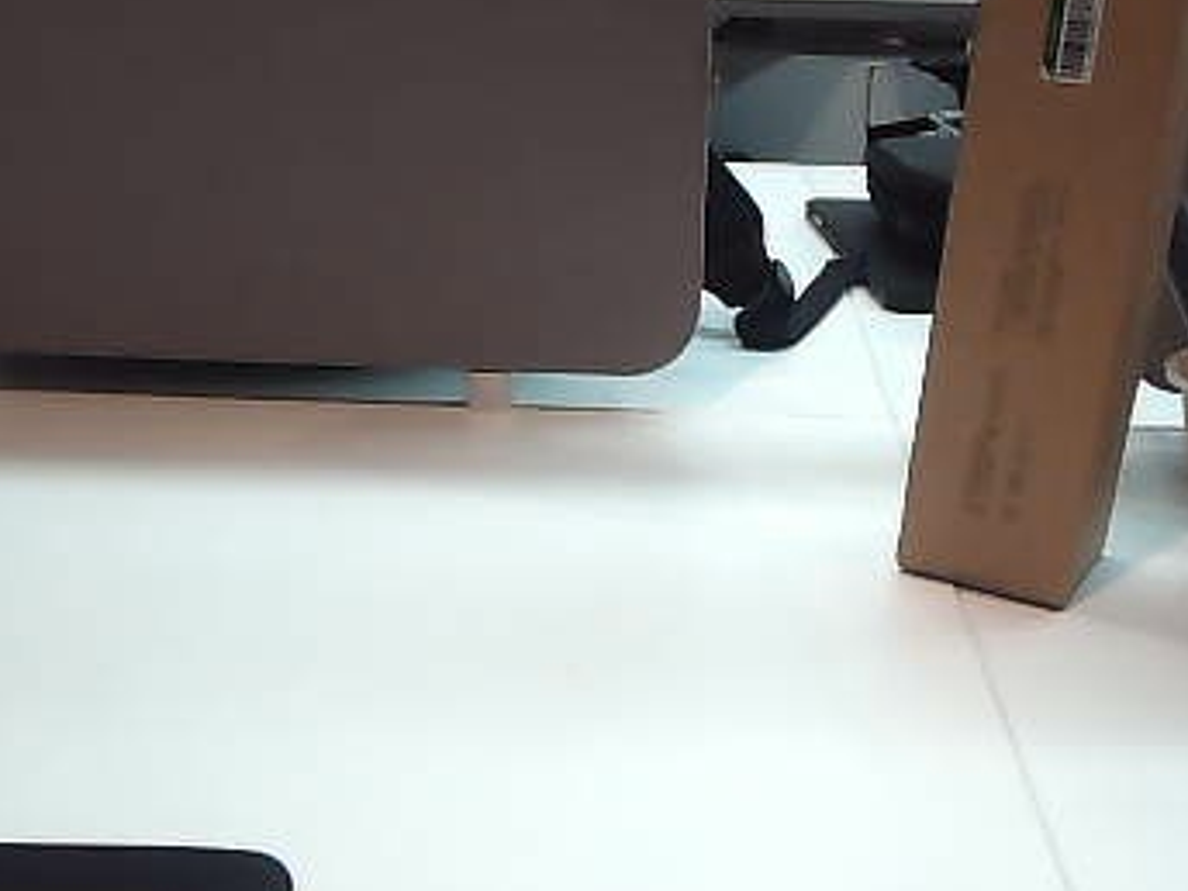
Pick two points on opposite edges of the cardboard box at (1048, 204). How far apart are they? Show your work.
Real size ~ 7.1 cm
Opposite edges: (958, 191), (1170, 223)
Apparent size = sqrt((1170 - 958)**2 + (223 - 191)**2) = 214 px
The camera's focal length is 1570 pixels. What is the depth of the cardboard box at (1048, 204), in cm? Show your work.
Distance from the camera = focal length * real size / apparent size = 1570 * 7.1 / 214 = 52.1 cm
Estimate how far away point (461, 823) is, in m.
0.439
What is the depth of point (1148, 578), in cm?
61.2
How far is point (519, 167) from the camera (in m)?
0.710
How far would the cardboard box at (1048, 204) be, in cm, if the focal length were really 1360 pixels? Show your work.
Distance from the camera = focal length * real size / apparent size = 1360 * 7.1 / 214 = 45.1 cm
